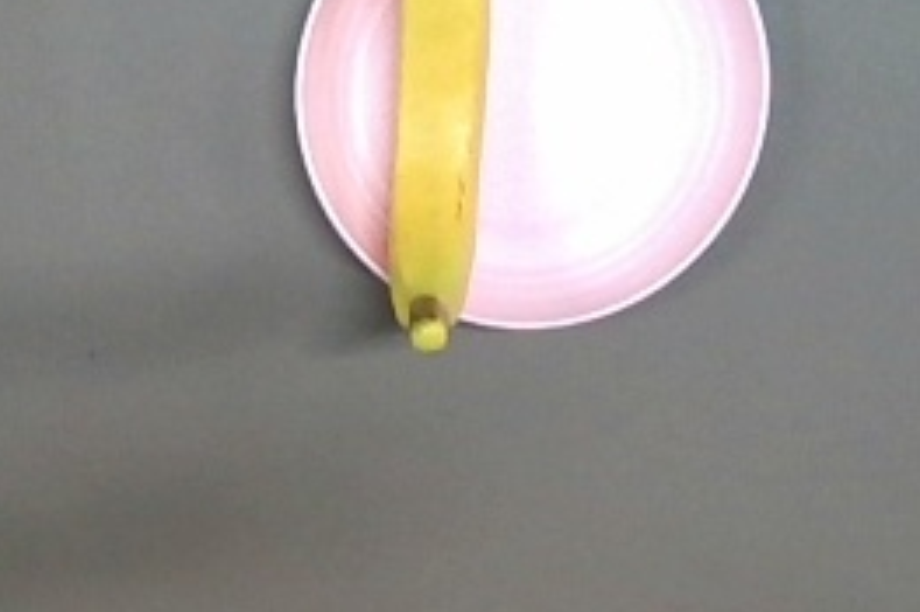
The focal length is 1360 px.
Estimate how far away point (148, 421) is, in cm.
62.5
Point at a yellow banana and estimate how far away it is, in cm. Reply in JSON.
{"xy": [442, 85], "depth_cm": 50.6}
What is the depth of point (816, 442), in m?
0.62
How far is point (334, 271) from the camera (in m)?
0.61
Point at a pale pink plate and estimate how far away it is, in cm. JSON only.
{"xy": [610, 85], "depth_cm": 58.0}
